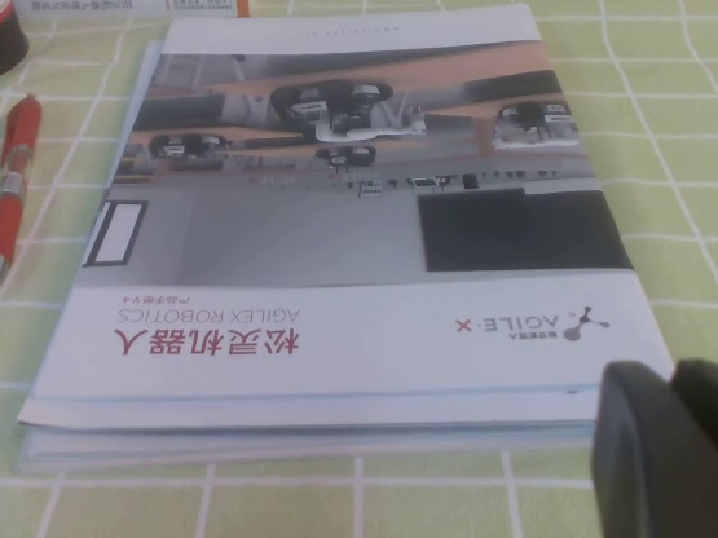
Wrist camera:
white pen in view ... no
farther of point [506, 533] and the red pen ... the red pen
